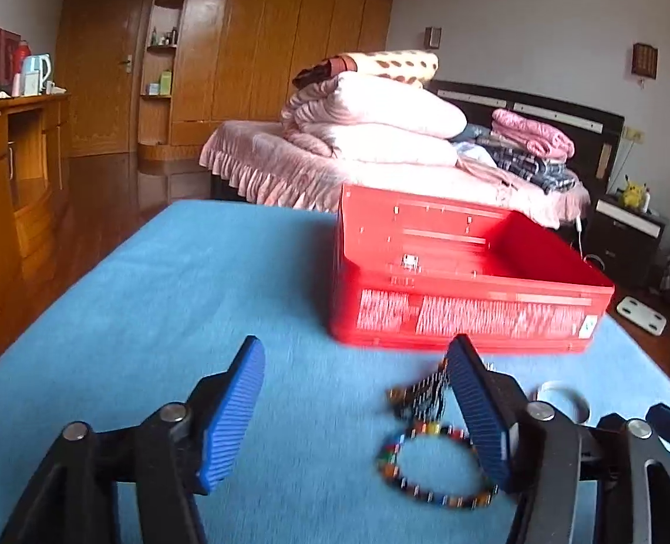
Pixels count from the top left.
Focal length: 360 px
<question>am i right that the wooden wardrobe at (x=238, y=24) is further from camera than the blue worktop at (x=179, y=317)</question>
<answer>yes</answer>
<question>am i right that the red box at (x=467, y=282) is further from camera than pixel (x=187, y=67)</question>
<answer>no</answer>
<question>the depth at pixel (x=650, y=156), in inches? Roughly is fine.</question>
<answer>63 inches</answer>
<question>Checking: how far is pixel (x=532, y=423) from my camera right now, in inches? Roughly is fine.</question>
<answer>3 inches</answer>
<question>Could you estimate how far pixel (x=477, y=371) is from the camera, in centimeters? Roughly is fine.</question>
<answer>9 centimeters</answer>
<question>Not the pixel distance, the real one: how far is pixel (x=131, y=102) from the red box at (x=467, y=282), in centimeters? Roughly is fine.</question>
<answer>388 centimeters</answer>
